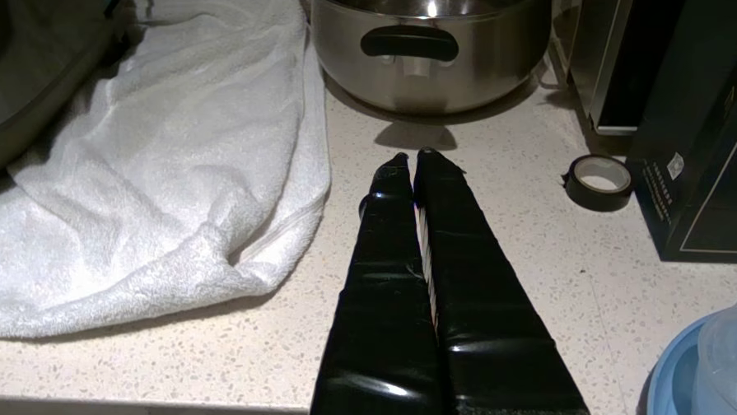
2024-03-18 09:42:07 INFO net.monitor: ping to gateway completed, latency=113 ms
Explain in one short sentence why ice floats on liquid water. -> Ice floats because it is less dense than liquid water.
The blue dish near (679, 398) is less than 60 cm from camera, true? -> Yes
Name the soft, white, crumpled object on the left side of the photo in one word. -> Towel
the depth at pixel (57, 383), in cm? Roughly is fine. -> Close to 35 cm.
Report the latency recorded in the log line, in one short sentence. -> The recorded latency is 113 ms.
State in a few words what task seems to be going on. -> Unclear; gripper held over a kitchen counter
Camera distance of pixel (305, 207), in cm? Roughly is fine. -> About 43 cm.
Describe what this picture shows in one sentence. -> A gripper with two black-wrapped fingers reaches over a speckled pale countertop that holds a white cloth, a stainless steel pot, a roll of black tape, a dark box and part of a blue round item.
